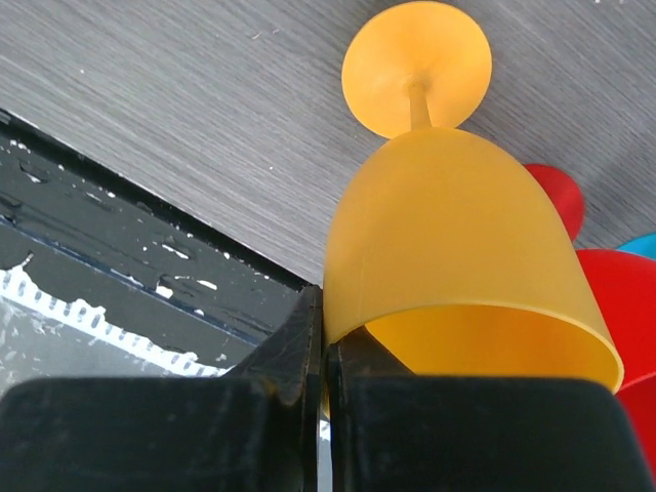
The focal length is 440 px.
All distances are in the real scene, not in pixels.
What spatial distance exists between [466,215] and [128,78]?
0.716 ft

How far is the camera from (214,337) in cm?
33.8

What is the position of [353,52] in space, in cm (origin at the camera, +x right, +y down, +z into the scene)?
(1.2, -9.3, 21.3)

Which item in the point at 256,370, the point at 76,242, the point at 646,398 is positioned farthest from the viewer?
the point at 76,242

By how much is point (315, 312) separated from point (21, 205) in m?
0.265

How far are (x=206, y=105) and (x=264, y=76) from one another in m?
0.038

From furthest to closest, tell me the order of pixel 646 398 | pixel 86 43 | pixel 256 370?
pixel 86 43 > pixel 646 398 > pixel 256 370

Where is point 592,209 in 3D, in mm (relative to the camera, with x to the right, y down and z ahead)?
(165, -23, 272)

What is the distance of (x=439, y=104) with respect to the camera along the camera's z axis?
8.83 inches

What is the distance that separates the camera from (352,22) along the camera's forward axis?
225mm

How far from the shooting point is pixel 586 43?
0.225 meters

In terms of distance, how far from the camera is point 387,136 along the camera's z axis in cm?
24.0

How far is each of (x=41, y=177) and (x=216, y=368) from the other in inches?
7.24

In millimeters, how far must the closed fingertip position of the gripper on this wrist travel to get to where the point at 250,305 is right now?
185

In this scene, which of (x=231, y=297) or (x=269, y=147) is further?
(x=231, y=297)

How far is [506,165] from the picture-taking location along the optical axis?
0.401 ft

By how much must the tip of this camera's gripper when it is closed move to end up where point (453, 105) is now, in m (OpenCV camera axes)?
(0.065, -0.089, 0.076)

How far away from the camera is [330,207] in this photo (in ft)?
0.919

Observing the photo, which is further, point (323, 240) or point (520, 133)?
point (323, 240)

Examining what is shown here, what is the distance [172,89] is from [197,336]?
18.1cm

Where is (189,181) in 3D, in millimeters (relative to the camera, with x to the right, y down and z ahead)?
(-86, -40, 276)

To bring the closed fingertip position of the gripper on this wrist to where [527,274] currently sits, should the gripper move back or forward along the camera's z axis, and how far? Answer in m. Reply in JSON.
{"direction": "back", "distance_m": 0.055}

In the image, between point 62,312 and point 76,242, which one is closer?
point 76,242

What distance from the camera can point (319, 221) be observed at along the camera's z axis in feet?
0.938

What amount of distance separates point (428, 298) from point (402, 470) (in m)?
0.063

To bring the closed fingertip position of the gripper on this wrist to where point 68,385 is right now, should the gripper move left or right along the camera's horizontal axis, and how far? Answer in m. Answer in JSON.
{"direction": "left", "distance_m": 0.020}

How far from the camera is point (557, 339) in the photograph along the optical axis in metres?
0.129
